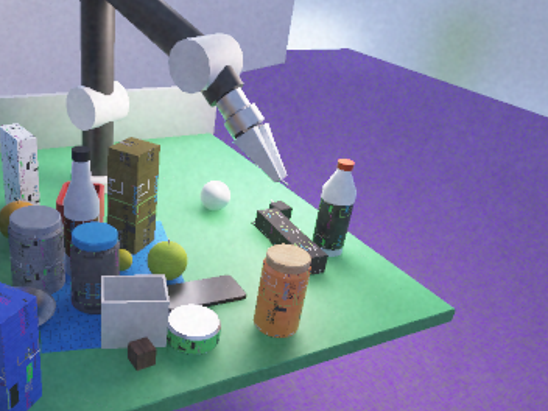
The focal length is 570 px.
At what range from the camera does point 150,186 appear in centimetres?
104.2

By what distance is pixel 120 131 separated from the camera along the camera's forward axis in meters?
1.555

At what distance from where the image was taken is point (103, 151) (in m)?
1.243

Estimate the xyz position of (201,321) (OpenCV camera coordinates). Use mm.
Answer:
(-112, 177, 863)

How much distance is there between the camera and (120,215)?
3.402 ft

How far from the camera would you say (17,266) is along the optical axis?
0.870 m

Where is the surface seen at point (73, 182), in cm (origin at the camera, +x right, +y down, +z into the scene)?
(-32.7, -3.8, 90.3)

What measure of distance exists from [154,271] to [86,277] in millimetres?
151

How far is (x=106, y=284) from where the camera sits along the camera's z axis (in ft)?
2.779

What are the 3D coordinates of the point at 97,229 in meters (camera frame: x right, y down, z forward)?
(-0.276, 0.037, 0.865)

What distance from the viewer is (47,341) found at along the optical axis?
812mm

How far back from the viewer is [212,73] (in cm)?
98.7

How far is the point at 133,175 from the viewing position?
39.04 inches
